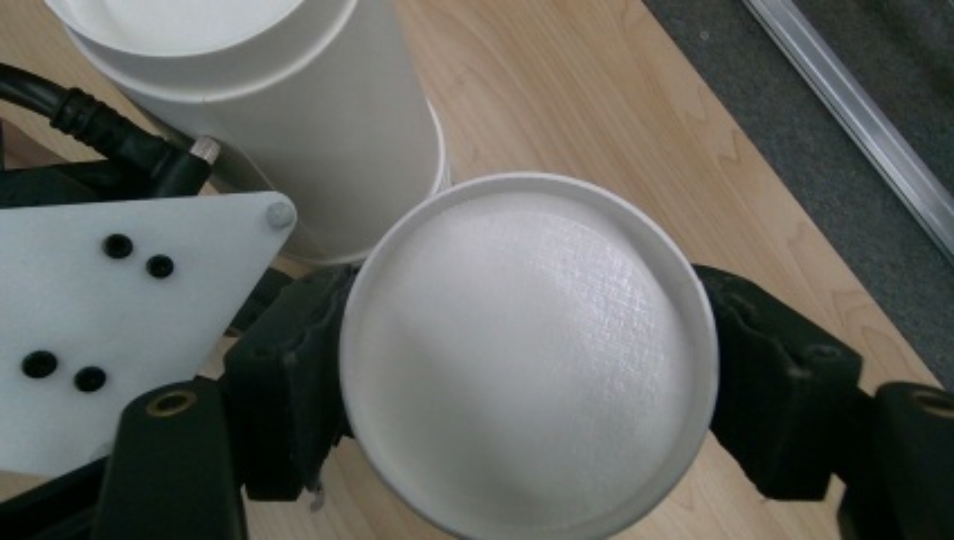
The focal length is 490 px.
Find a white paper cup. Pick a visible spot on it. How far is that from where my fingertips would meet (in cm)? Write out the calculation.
Where the fingertips would meet: pixel (514, 307), depth: about 11.2 cm
White paper cup: pixel (532, 352), depth: about 8.0 cm
Ahead = object depth - fingertip depth = 8.0 - 11.2 = -3.2 cm
Right of the fingertips: about 0.0 cm
Down from the fingertips: about 0.5 cm
Total distance = sqrt(ahead^2 + right^2 + down^2) = sqrt((-3.2)^2 + 0.0^2 + 0.5^2) = 3.2 cm
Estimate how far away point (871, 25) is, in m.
1.12
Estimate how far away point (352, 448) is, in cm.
30.9
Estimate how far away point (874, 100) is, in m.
1.09
